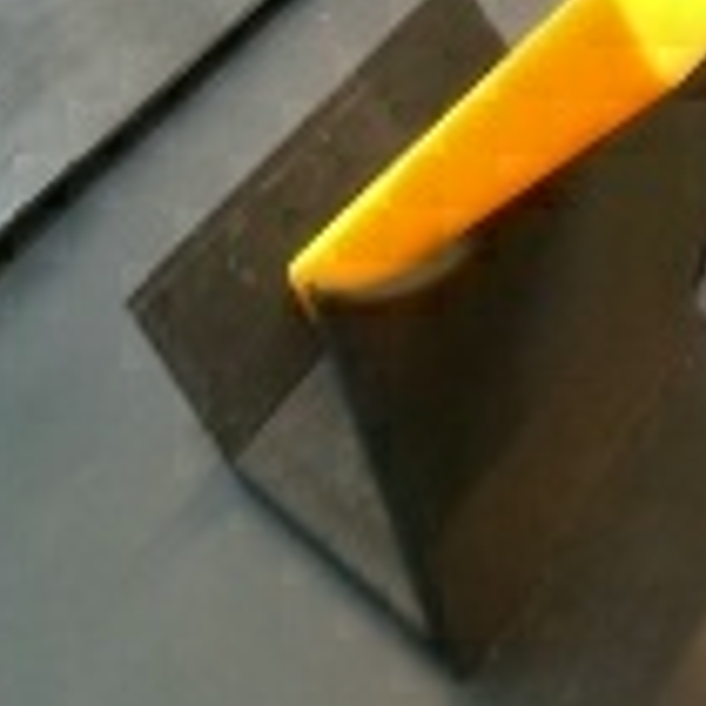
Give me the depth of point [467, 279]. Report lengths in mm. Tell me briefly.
The camera sees point [467, 279] at a depth of 182 mm.
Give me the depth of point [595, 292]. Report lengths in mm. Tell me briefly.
The camera sees point [595, 292] at a depth of 206 mm.
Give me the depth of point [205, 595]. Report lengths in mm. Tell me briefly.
The camera sees point [205, 595] at a depth of 247 mm.
